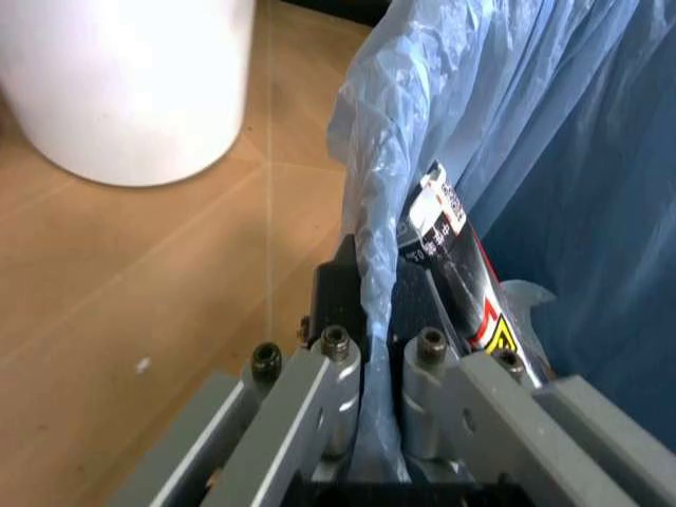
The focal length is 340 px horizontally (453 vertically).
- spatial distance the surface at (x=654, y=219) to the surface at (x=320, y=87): 63.2 cm
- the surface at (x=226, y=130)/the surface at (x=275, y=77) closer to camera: the surface at (x=226, y=130)
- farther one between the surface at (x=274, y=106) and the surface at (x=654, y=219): the surface at (x=274, y=106)
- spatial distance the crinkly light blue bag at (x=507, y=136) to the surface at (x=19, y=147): 60.5 cm
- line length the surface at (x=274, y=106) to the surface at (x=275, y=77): 6.5 cm
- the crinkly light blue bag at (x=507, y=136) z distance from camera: 17.3 cm
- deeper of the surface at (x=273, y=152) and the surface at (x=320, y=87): the surface at (x=320, y=87)
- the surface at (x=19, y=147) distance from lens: 46.5 cm
